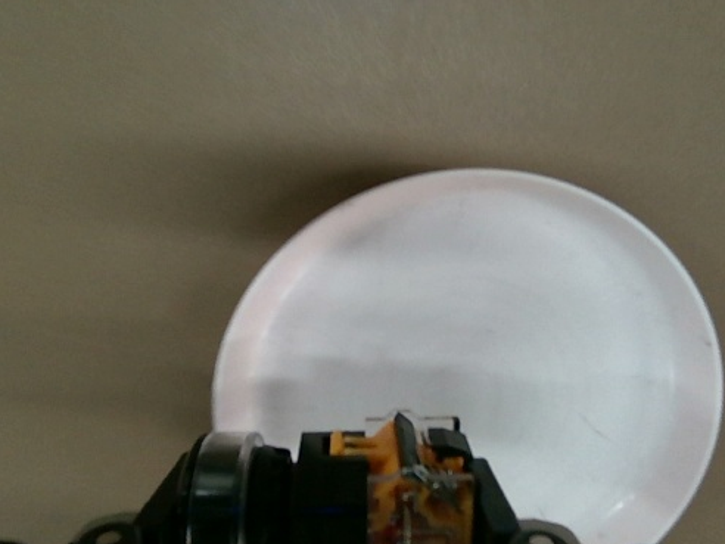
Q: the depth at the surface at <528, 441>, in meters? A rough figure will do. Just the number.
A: 0.22
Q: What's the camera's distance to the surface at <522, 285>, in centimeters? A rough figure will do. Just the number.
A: 20
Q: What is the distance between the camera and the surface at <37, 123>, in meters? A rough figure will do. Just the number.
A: 0.20
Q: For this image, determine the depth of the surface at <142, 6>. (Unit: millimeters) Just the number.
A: 185
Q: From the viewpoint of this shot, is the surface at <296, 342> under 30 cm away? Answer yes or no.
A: yes
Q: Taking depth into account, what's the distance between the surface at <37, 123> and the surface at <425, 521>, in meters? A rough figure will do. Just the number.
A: 0.18
